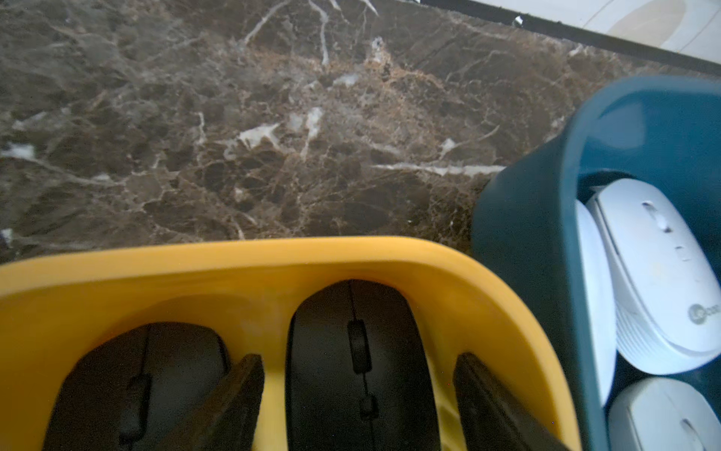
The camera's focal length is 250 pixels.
[request] Give the end-effector-frame move to the black mouse at pixel (359,390), all three parts. In millimeters, please. A rough figure will do.
[reply] right 1, down 2, back 7
